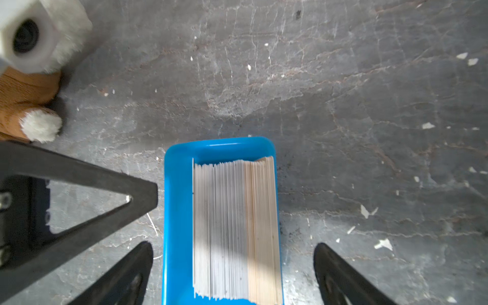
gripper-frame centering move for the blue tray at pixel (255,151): right by 1.8 centimetres; up by 3.0 centimetres
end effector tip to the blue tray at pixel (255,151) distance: 6.4 centimetres
